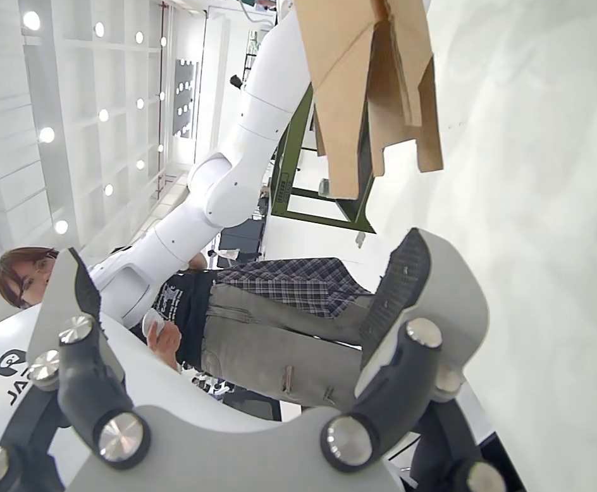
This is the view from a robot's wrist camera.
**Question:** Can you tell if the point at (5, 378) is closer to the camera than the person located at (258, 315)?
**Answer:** Yes.

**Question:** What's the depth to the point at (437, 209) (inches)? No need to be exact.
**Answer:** 19 in.

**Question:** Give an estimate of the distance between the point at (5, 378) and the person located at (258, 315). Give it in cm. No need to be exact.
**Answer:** 64 cm.

